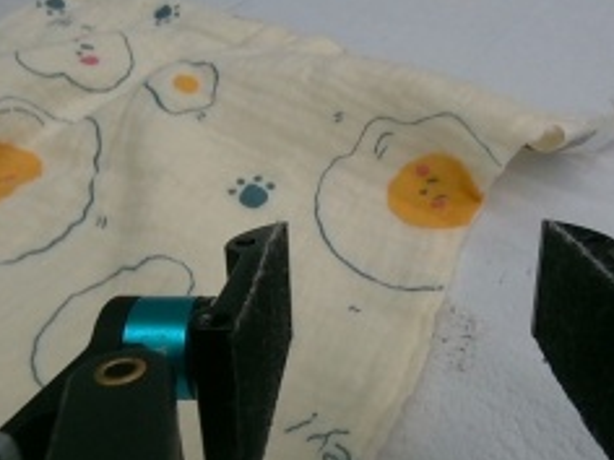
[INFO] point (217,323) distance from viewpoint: 7.6 cm
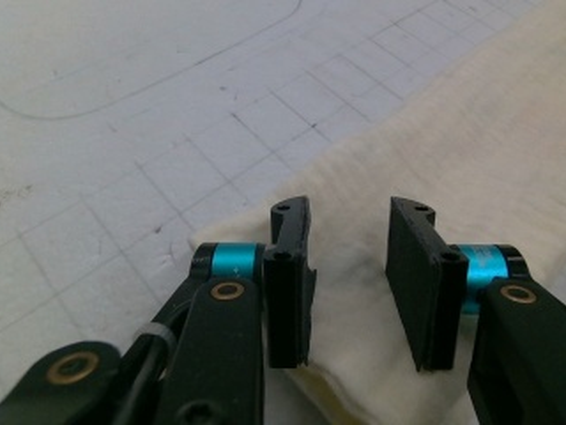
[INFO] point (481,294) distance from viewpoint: 7.3 cm
